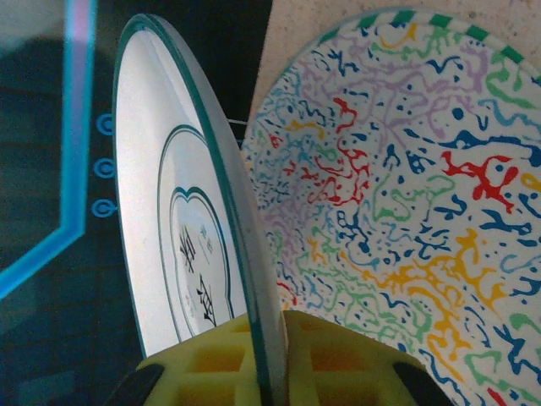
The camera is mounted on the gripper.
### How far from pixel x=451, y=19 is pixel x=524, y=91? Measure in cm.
About 5cm

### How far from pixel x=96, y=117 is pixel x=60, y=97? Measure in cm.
About 3cm

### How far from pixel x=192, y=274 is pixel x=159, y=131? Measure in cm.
About 7cm

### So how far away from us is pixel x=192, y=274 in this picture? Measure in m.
About 0.17m

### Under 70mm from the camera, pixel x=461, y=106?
No

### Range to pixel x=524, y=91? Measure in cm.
About 13cm

